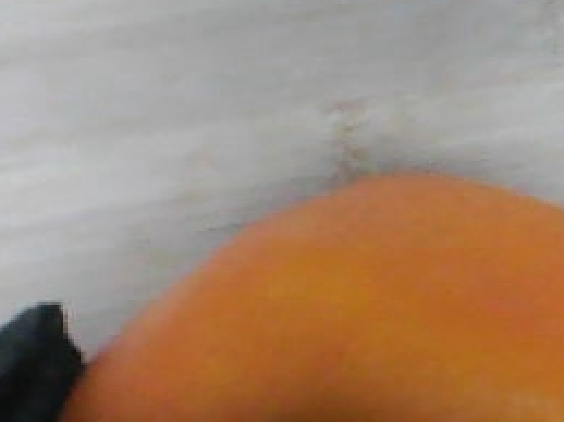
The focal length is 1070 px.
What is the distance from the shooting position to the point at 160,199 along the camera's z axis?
18.0cm

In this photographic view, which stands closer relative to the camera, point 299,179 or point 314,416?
point 314,416

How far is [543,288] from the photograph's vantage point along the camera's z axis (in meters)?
0.093

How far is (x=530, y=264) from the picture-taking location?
0.315ft

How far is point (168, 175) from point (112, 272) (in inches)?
0.71

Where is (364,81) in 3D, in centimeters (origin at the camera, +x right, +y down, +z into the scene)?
(1.4, -2.2, 18.0)

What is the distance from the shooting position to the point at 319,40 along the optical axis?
0.181m

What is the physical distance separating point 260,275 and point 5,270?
9.1cm

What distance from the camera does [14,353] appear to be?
0.340 ft

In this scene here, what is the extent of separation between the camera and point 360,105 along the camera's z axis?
0.590 ft

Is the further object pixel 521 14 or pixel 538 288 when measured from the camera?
pixel 521 14

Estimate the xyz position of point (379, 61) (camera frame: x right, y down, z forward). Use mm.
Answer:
(17, -25, 180)

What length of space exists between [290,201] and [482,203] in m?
0.075

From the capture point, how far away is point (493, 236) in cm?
10.0

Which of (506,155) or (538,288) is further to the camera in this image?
(506,155)

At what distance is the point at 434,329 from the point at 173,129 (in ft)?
0.325

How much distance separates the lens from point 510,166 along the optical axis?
0.582ft

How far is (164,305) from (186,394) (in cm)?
1.4

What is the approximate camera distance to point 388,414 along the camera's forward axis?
8.5 centimetres

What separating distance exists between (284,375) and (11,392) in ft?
0.088

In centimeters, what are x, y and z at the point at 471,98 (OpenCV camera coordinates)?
(3.2, -1.9, 17.9)
